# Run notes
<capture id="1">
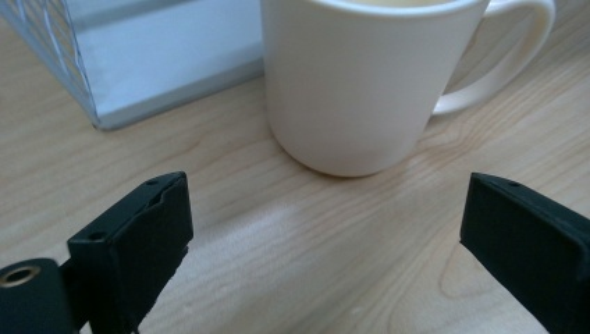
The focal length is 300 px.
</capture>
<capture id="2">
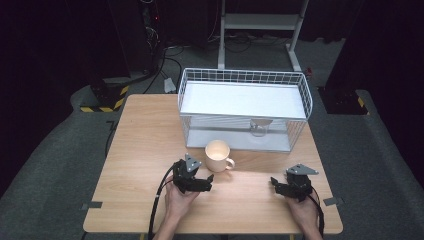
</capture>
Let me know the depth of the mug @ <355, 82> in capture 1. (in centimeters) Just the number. 11
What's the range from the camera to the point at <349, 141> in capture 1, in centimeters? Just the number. 13
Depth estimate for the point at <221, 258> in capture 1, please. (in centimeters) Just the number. 14
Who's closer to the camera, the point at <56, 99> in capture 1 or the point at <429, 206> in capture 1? point at <429, 206> in capture 1
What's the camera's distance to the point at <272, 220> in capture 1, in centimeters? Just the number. 15
